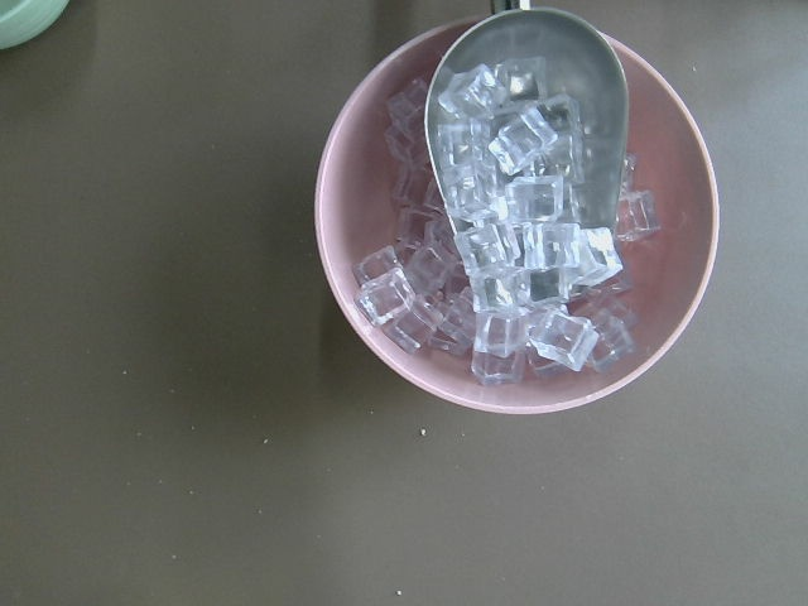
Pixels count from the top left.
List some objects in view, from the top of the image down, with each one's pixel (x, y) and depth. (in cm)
metal scoop: [581, 63], 28.6 cm
clear ice cube: [523, 78], 29.0 cm
clear ice cube: [477, 92], 28.6 cm
clear ice cube: [523, 139], 28.6 cm
clear ice cube: [540, 197], 28.7 cm
clear ice cube: [636, 216], 33.1 cm
clear ice cube: [546, 245], 28.7 cm
clear ice cube: [479, 248], 29.0 cm
clear ice cube: [385, 259], 31.9 cm
clear ice cube: [600, 260], 28.4 cm
clear ice cube: [428, 268], 32.2 cm
pink bowl: [671, 270], 31.3 cm
clear ice cube: [503, 288], 29.6 cm
clear ice cube: [390, 294], 30.7 cm
clear ice cube: [410, 330], 31.5 cm
clear ice cube: [501, 333], 30.2 cm
clear ice cube: [562, 337], 28.7 cm
clear ice cube: [615, 341], 29.9 cm
clear ice cube: [490, 369], 32.1 cm

